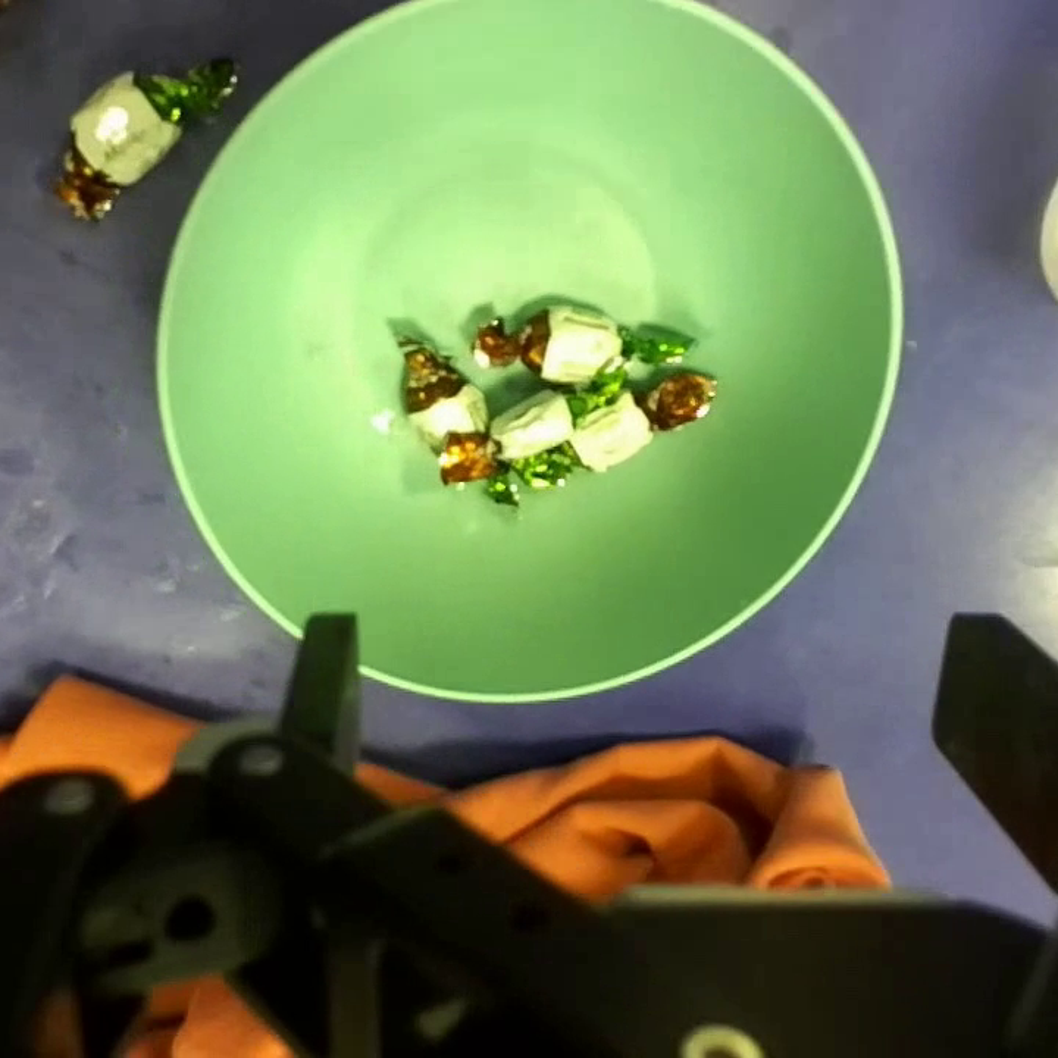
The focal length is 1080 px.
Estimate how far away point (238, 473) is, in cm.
26.9
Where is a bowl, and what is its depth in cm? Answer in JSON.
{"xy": [523, 243], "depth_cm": 29.5}
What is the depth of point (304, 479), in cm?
30.0
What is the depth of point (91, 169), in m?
0.273
